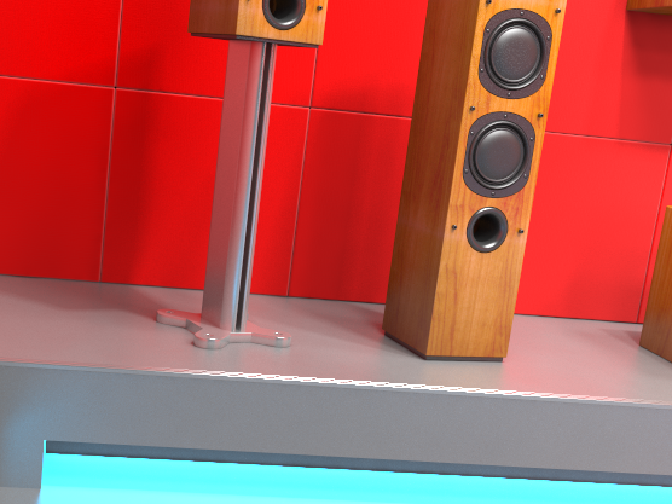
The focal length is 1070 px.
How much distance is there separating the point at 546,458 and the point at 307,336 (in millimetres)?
591

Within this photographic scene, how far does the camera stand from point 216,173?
2352 millimetres

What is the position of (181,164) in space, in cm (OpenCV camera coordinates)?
(-39, -22, 274)

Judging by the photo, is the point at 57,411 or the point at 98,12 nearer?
the point at 57,411

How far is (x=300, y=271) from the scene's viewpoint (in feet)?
9.39

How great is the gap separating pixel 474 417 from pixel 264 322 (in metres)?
0.60

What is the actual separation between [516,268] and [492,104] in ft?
1.20

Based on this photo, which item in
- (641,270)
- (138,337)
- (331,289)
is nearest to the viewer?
(138,337)

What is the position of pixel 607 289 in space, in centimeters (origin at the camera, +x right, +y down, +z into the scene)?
(75, 11, 306)

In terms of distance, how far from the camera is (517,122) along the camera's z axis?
2343 mm

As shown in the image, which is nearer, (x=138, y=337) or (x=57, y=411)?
(x=57, y=411)

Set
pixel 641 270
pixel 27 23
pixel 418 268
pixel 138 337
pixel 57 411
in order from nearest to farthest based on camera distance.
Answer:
pixel 57 411
pixel 138 337
pixel 418 268
pixel 27 23
pixel 641 270

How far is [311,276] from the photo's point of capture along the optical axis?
2869mm

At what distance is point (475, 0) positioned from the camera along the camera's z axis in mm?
2268

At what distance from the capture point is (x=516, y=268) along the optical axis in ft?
7.92

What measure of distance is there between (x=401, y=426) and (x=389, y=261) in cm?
83

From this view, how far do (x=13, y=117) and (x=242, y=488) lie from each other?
1.13m

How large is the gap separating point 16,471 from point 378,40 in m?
1.45

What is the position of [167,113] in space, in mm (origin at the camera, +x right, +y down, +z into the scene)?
(-427, -352, 2710)

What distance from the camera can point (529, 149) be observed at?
2367 millimetres

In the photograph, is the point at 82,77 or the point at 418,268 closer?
the point at 418,268

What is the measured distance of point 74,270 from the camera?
8.94ft

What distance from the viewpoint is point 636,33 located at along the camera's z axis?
295 cm
